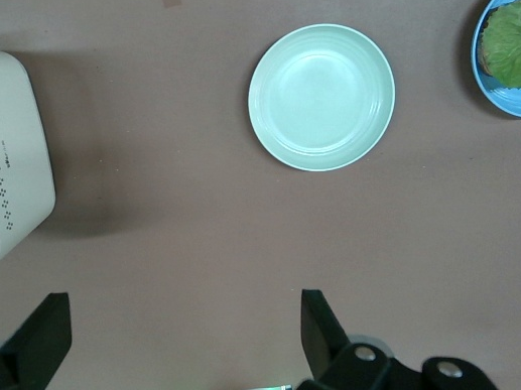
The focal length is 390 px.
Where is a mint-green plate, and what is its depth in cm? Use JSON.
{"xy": [322, 87], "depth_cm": 54.1}
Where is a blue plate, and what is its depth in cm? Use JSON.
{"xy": [515, 102], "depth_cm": 53.8}
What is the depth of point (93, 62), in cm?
54.0
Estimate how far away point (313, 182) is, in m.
0.578
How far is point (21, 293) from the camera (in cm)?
61.9
